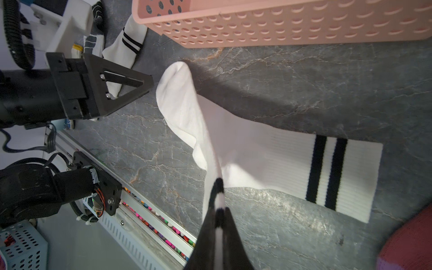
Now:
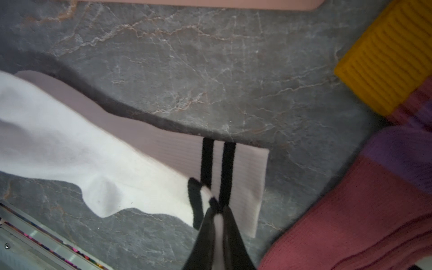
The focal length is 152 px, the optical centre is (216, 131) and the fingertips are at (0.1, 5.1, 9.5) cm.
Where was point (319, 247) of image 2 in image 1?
out of view
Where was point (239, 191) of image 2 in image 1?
[350, 180]
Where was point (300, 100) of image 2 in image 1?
[416, 103]
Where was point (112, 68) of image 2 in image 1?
[243, 87]
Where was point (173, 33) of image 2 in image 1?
[297, 62]
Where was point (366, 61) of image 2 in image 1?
out of view
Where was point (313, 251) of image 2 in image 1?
out of view
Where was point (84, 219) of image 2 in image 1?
[195, 202]
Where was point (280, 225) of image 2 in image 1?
[399, 215]
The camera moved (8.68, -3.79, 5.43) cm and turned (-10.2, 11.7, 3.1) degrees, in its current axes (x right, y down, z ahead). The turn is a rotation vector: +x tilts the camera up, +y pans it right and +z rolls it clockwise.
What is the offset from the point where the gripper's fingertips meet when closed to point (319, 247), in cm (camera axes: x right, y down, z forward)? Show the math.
Same point in image 1: out of view, so can't triangulate
Depth ≈ 11.6 cm
Right of the camera ≈ 7.8 cm
Down from the camera ≈ 8.3 cm
Offset = (right, down, depth) - fingertips = (7.8, 8.3, 11.6) - (0.1, 5.1, 9.5) = (7.7, 3.2, 2.1) cm
Would closing now pinch that exact spot? no
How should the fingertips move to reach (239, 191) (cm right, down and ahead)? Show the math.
Same point in image 1: (350, 180)
Lens distortion: small
With the camera's turn undone = (350, 180) rotated by (10.2, -11.7, -3.1) degrees = (301, 142)
Disparity in x = 301 - 239 = 62 px
Pixels from centre = 301 - 216 = 85 px
Depth = (focal length · move right - pixels from centre · move ahead) / disparity = (152 · 8.68 - 85 · 5.43) / 62 = (1319.36 - 461.55) / 62 = 857.81 / 62 = 13.8 cm
Right of the camera ≈ 2.1 cm
Down from the camera ≈ 5.1 cm
Offset = (right, down, depth) - fingertips = (2.1, 5.1, 13.8) - (0.1, 5.1, 9.5) = (2.0, 0.0, 4.3) cm
Would closing now pinch that exact spot? no
